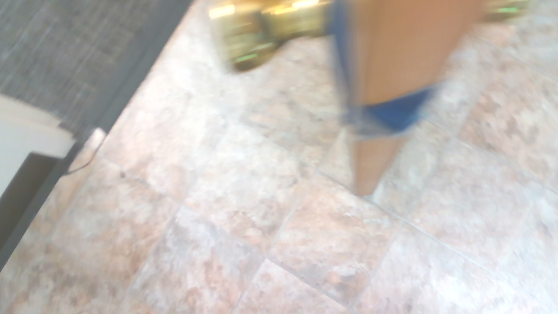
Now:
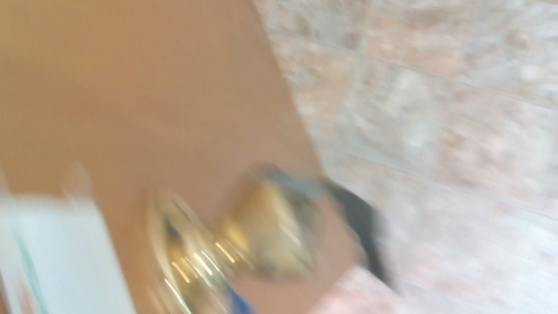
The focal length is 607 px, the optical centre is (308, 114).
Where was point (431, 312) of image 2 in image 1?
[423, 251]
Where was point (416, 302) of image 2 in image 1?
[412, 239]
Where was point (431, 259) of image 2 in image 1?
[434, 203]
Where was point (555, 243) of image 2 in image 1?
[554, 213]
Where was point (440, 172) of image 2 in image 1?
[462, 125]
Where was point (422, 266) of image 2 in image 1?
[424, 208]
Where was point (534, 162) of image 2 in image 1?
[552, 135]
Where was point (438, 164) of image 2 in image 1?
[461, 117]
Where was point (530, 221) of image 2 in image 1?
[535, 188]
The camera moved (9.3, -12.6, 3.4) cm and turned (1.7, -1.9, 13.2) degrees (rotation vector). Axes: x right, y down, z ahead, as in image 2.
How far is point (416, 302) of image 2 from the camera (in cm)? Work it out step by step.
In image 1: (412, 239)
Lens distortion: small
Corrected for the turn = (412, 239) rotated by (-1.7, 1.9, -13.2) degrees = (462, 229)
Disparity in y = 229 − 302 = -73 px
Pixels from centre = 229 − 114 = 115 px
Depth = (focal length × move down − pixels from centre × move ahead) ÷ disparity = (607 × (-12.6) − 115 × 3.4) ÷ (-73) = (-7648.2 − 391) ÷ (-73) = -8039.2 ÷ (-73) = 110.1 cm
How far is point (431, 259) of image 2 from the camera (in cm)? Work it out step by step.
In image 1: (434, 203)
Lens distortion: small
Corrected for the turn = (434, 203) rotated by (-1.7, 1.9, -13.2) degrees = (475, 188)
Disparity in y = 188 − 259 = -71 px
Pixels from centre = 188 − 114 = 74 px
Depth = (focal length × move down − pixels from centre × move ahead) ÷ disparity = (607 × (-12.6) − 74 × 3.4) ÷ (-71) = (-7648.2 − 251.6) ÷ (-71) = -7899.8 ÷ (-71) = 111.3 cm
